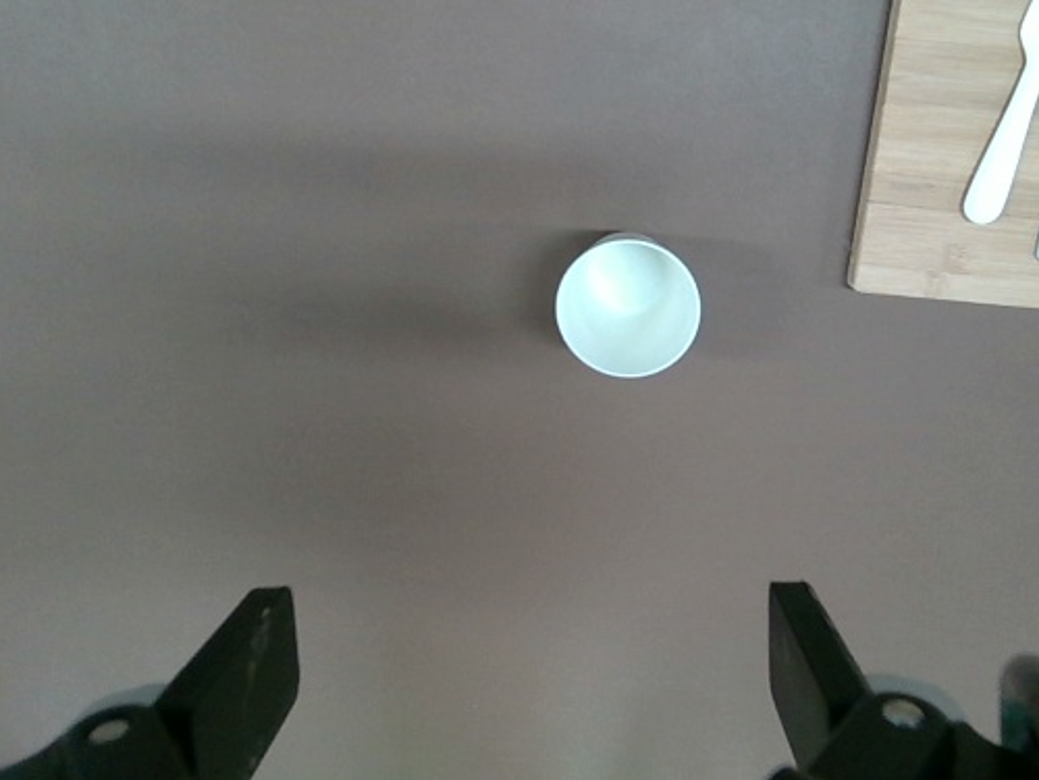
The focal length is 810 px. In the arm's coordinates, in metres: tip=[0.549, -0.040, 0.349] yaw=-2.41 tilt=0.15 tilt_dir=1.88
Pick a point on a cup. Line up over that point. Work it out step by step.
Cup: at (628, 298)
Where the gripper would land: (593, 263)
Error right in the image ≈ 0.021 m
Error up in the image ≈ -0.022 m
Image right, in the arm's axes = (cos(yaw), sin(yaw)) = (cos(-2.41), sin(-2.41)) = (-0.744, -0.668)
Image up, in the arm's axes = (-sin(yaw), cos(yaw)) = (0.668, -0.744)
Move = error right * image right + error up * image up = 0.021 * (-0.744, -0.668) + (-0.022) * (0.668, -0.744) = (-0.030, 0.002) m
New position = tip + move = (0.549, -0.040) + (-0.030, 0.002) = (0.519, -0.038) m
Distance to move = sqrt((-0.030)^2 + 0.002^2) = 0.030 m
Already lined up (within 0.02 m)? 0.030 >= 0.02, so no
